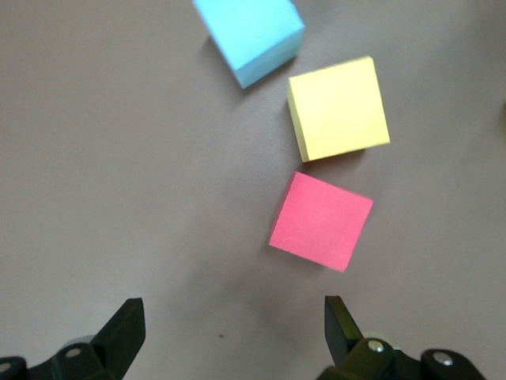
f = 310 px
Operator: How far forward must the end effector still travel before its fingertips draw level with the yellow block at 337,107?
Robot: 71 millimeters.
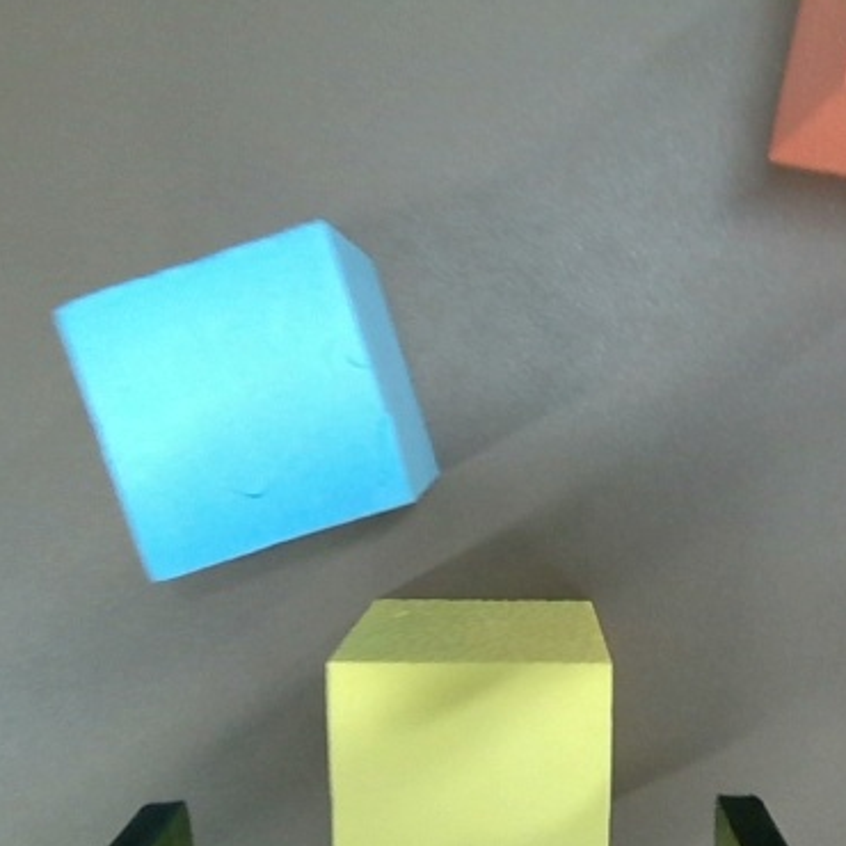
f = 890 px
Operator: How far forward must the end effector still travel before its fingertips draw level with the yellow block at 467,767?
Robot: 25 millimeters.
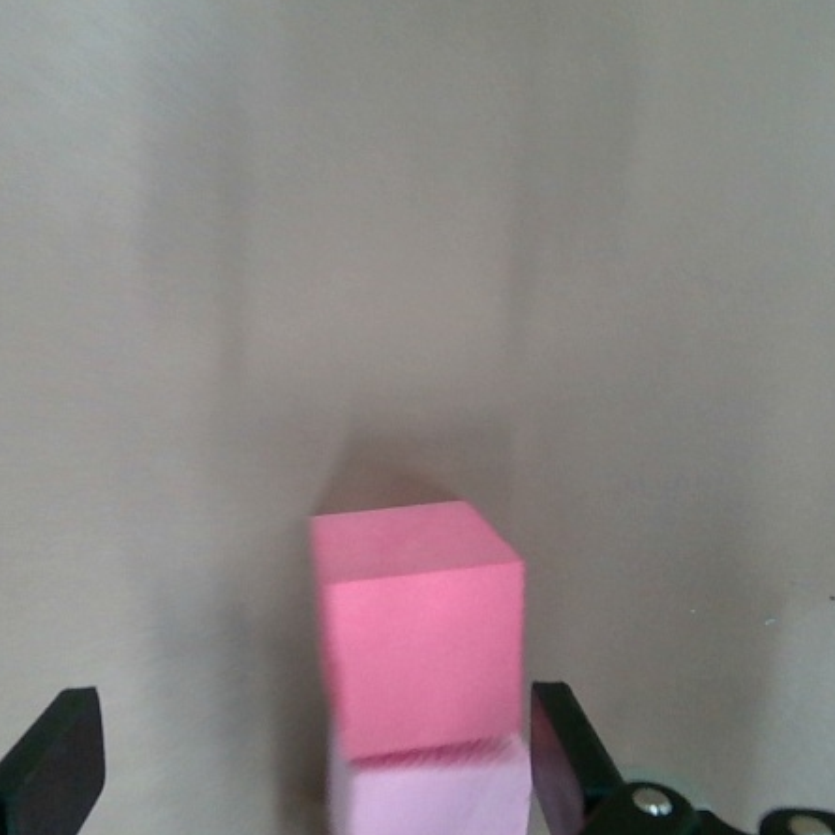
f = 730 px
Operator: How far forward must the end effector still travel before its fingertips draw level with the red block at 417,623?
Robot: 47 millimeters.
